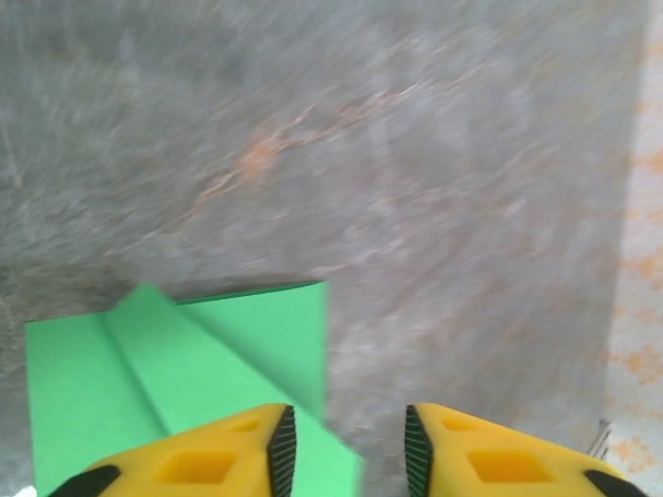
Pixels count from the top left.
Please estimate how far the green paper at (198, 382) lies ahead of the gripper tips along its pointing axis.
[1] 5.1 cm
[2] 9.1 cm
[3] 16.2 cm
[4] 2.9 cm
4
